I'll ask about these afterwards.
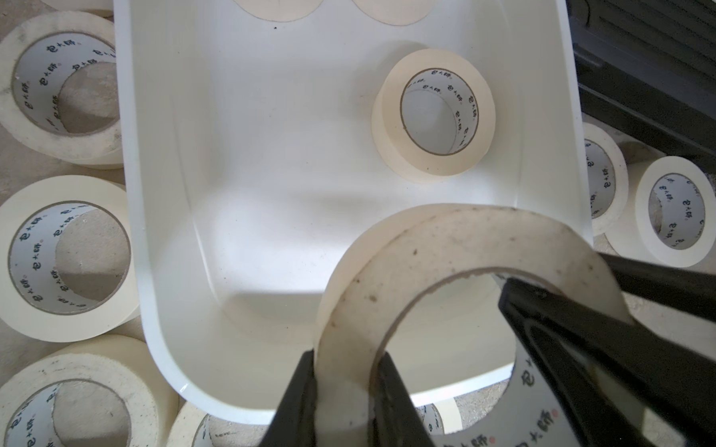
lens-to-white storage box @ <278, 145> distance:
25.9cm
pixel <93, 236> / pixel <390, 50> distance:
33.1cm
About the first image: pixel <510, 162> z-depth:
27.7cm
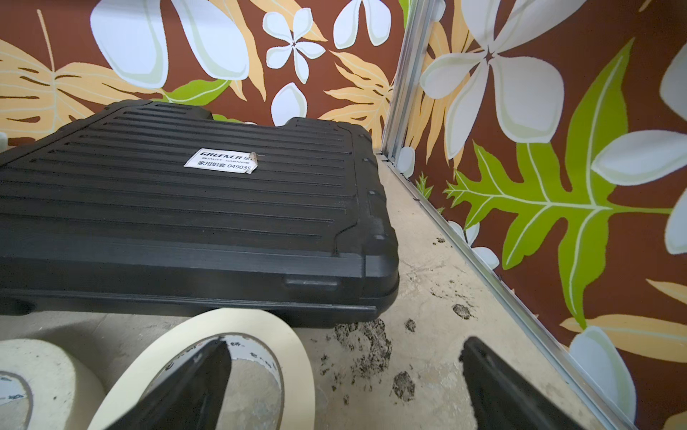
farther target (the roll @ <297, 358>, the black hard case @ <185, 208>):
the black hard case
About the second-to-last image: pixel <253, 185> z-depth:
25.3cm
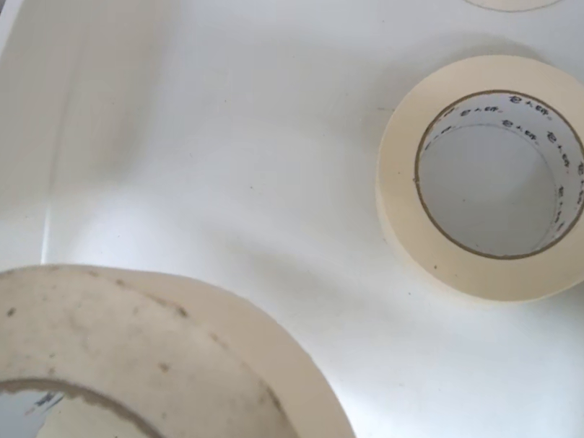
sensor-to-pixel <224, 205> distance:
28.8cm
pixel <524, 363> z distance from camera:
24.7cm
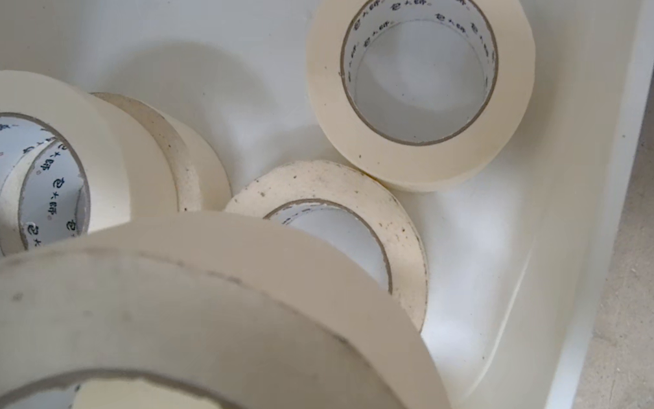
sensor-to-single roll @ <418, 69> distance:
25.6cm
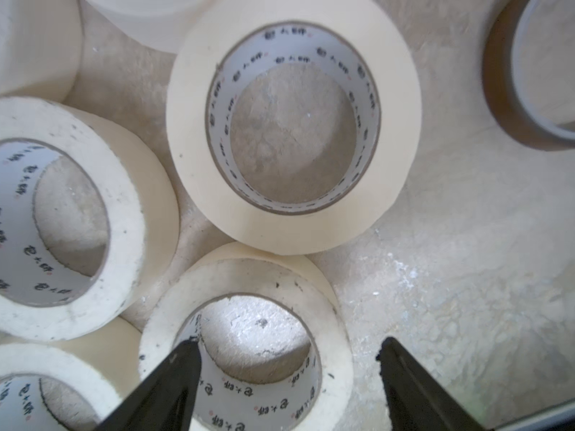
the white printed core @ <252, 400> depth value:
15.7cm
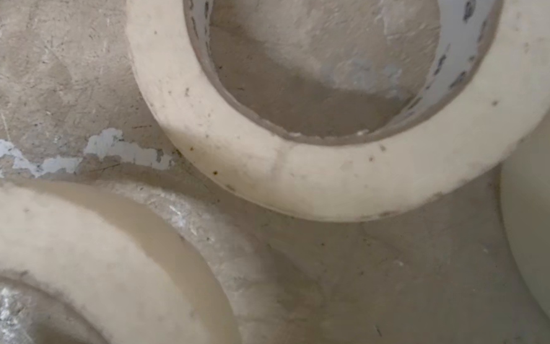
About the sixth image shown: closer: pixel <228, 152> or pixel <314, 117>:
pixel <228, 152>
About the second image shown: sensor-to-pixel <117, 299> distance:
17.1cm
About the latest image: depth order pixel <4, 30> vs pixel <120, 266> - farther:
pixel <4, 30>
